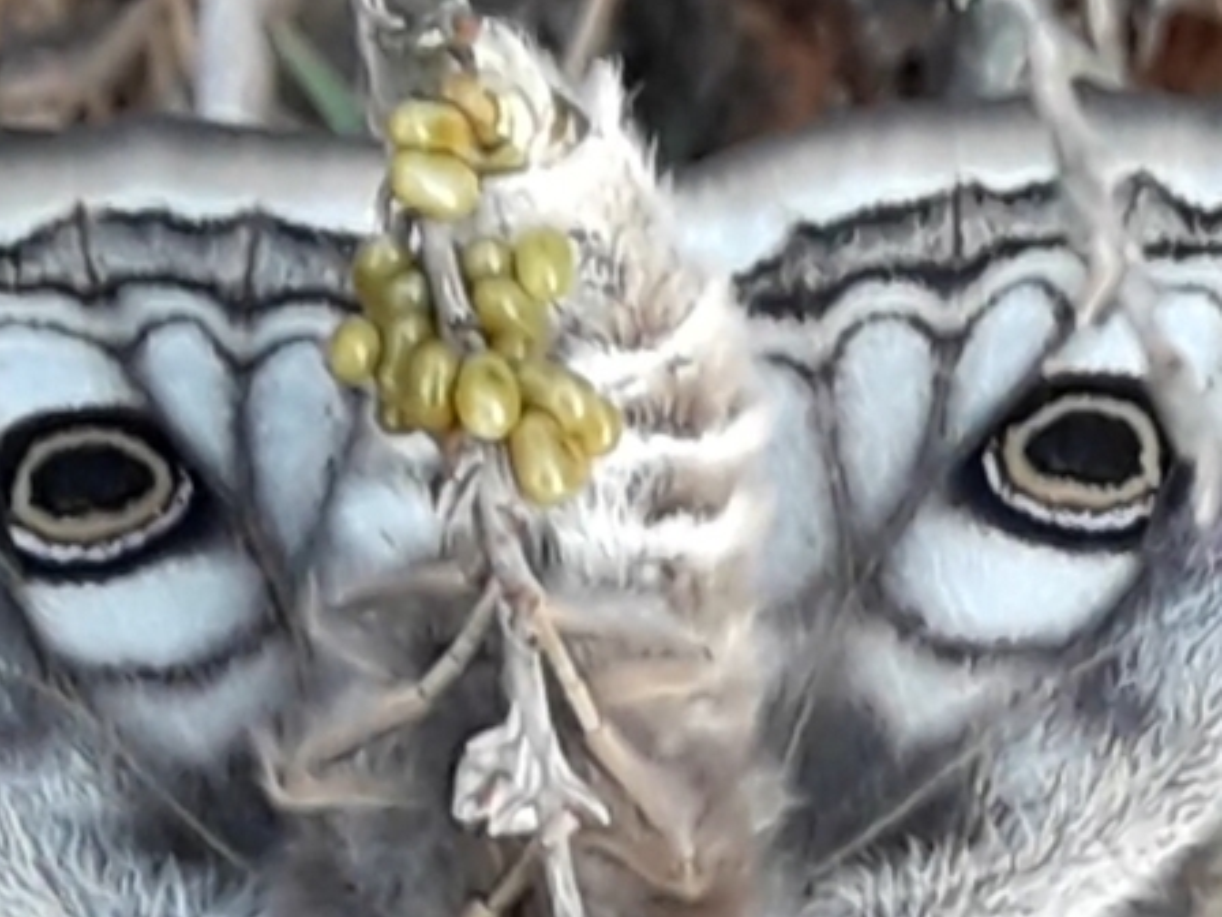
What depth would a depth sensor at the camera report for the yellow egg at (544, 459)? Use a full sentence.
From the look of it, the yellow egg at (544, 459) is 11.6 cm from the camera.

What depth would a depth sensor at the camera report for the cluster of yellow eggs? Use a full sentence.
From the look of it, the cluster of yellow eggs is 11.5 cm from the camera.

What depth would a depth sensor at the camera report for the surface at (726, 364)? Use a full sentence.
From the look of it, the surface at (726, 364) is 13.9 cm from the camera.

What depth would a depth sensor at the camera report for the surface at (233, 405)? Use a full sentence.
From the look of it, the surface at (233, 405) is 14.6 cm from the camera.

